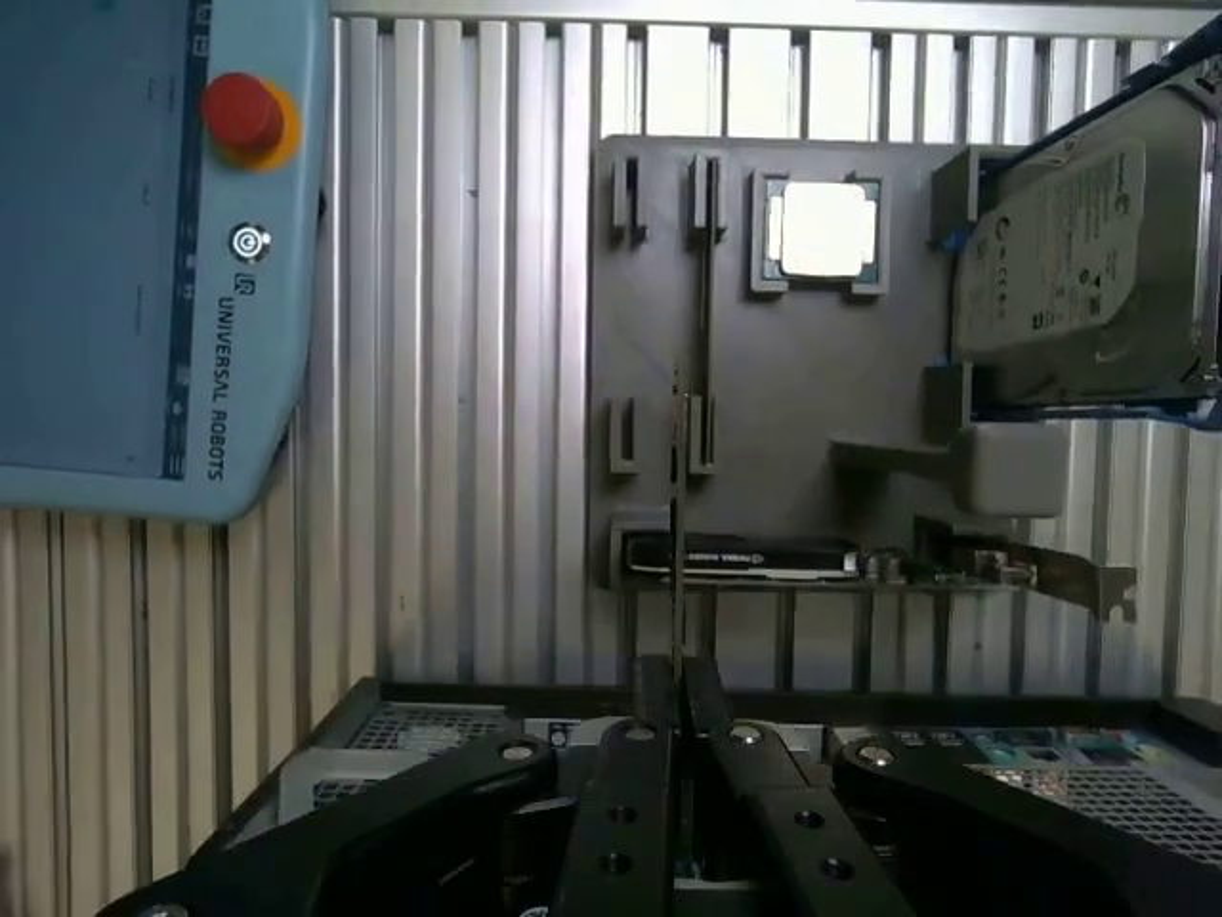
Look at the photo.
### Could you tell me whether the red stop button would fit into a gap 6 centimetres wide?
yes

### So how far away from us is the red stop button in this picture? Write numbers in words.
thirty centimetres

